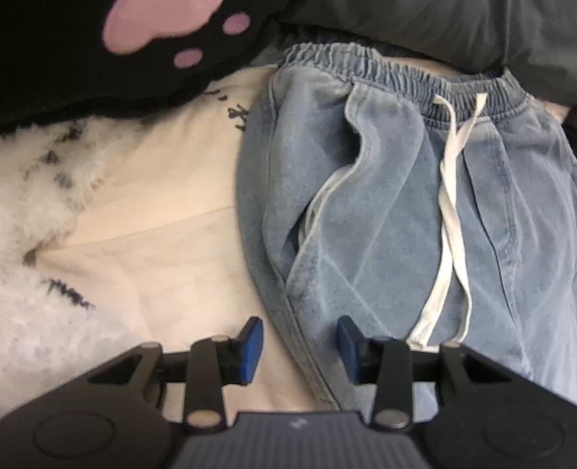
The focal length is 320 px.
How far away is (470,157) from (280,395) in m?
0.354

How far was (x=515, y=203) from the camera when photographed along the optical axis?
0.360m

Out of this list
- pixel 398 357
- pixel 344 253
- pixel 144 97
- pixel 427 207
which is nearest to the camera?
pixel 398 357

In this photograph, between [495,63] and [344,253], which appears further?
[495,63]

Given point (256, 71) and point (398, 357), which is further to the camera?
point (256, 71)

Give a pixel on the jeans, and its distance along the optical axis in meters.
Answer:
(423, 221), 0.314 meters

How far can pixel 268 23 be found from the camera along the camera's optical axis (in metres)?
0.182

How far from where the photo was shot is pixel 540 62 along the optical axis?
33.7cm

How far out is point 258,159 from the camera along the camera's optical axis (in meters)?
0.239

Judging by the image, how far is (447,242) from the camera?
31.1 cm

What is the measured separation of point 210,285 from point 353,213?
0.121 meters

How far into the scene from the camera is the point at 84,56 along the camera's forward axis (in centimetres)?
10.8

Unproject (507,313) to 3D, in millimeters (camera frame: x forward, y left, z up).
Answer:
(322, -278, -100)

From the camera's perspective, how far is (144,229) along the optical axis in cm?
21.7

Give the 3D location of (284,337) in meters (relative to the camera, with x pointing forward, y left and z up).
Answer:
(0.225, 0.004, -0.076)

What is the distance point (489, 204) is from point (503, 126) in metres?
0.135

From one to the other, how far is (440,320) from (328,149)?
20.8 cm

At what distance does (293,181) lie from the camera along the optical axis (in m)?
0.207
